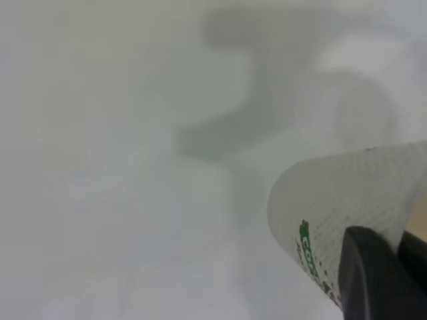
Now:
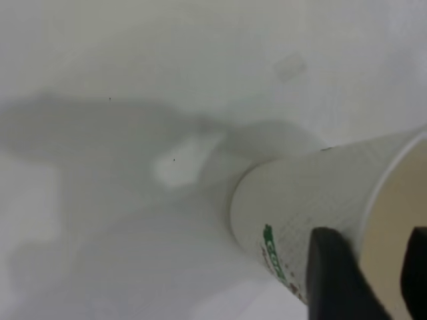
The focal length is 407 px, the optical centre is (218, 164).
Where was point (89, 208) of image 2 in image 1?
[196, 115]
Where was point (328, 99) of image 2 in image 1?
[398, 52]
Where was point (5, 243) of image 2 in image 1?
[144, 129]
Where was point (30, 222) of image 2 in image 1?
[160, 118]
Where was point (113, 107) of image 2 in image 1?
[219, 45]
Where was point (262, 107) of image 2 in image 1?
[335, 54]
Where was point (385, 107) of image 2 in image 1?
out of view
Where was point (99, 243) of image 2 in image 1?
[200, 139]
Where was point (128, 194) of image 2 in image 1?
[222, 109]
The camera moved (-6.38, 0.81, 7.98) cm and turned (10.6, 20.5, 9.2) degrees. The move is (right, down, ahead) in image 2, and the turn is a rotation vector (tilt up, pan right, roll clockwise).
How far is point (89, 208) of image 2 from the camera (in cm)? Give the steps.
Match in image 1: (196, 115)
Lens distortion: small
Without the rotation = (196, 115) rotated by (-10.6, -20.5, -9.2) degrees = (39, 207)
Disparity in x = 39 - 89 = -50 px
Pixels from centre = 39 - 218 = -179 px
Depth = (focal length · move right - pixels from centre · move ahead) / disparity = (407 · (-6.38) - (-179) · 7.98) / (-50) = (-2596.66 - (-1428.42)) / (-50) = -1168.24 / (-50) = 23.4 cm
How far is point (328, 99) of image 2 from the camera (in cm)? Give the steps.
Match in image 1: (398, 52)
Lens distortion: small
Without the rotation = (398, 52) rotated by (-10.6, -20.5, -9.2) degrees = (227, 123)
Disparity in x = 227 - 328 = -101 px
Pixels from centre = 227 - 218 = 9 px
Depth = (focal length · move right - pixels from centre · move ahead) / disparity = (407 · (-6.38) - 9 · 7.98) / (-101) = (-2596.66 - 71.82) / (-101) = -2668.48 / (-101) = 26.4 cm
